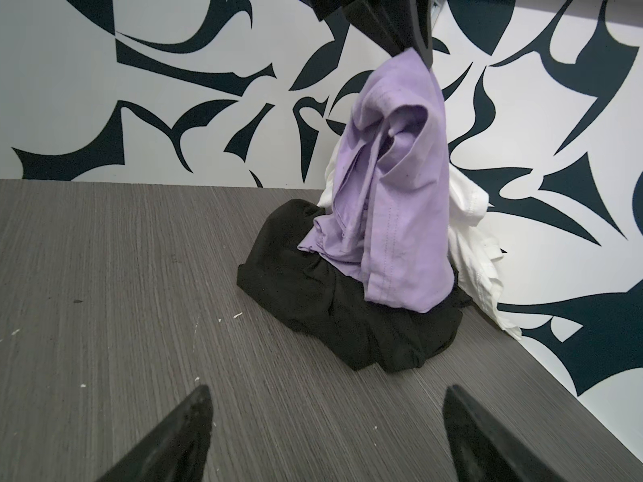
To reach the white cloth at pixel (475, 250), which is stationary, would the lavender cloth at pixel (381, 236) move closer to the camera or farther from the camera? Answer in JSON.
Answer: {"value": "farther"}
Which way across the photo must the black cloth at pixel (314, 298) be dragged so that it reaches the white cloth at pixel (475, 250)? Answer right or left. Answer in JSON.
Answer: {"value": "right"}
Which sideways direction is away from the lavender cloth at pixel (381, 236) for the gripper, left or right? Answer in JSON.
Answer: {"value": "left"}
